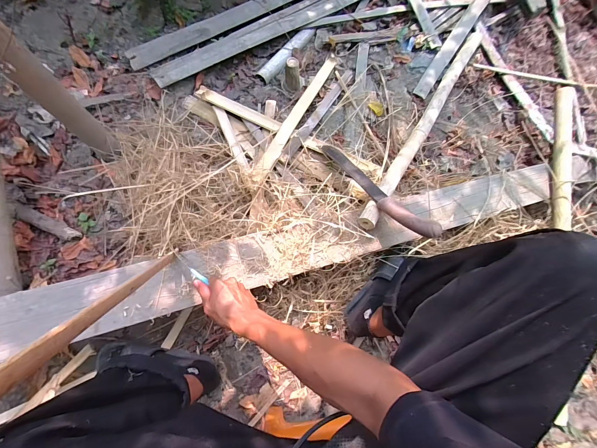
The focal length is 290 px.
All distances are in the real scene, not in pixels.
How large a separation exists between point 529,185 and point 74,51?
1.365 meters

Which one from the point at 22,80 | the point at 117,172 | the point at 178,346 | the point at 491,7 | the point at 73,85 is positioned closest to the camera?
the point at 22,80

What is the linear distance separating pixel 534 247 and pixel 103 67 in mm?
1144

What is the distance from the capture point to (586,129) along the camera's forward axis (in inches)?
38.53

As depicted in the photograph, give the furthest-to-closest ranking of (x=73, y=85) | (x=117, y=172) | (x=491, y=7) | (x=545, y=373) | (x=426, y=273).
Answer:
(x=491, y=7), (x=73, y=85), (x=117, y=172), (x=426, y=273), (x=545, y=373)

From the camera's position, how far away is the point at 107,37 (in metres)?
0.898

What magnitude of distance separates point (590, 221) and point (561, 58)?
2.437 ft

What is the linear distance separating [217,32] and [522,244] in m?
1.023

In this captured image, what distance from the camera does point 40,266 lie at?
711 millimetres

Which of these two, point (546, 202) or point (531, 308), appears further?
point (546, 202)

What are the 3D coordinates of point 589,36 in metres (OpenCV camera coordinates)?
(1.204, -0.777, 1.180)

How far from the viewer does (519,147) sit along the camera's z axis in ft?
2.921

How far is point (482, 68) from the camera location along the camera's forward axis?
3.336ft

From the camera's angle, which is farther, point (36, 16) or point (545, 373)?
point (36, 16)

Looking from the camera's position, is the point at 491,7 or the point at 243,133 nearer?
the point at 243,133

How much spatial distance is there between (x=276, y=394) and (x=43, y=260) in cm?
66.8

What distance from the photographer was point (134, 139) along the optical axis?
0.744 metres

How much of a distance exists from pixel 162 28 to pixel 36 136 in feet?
1.684

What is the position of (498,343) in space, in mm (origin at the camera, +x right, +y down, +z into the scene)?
(215, 128, 306)

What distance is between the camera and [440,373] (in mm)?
346

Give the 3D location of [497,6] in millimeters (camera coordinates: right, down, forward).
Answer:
(781, -852, 1118)

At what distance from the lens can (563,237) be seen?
1.036 feet

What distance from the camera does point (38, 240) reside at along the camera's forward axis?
73.2 cm
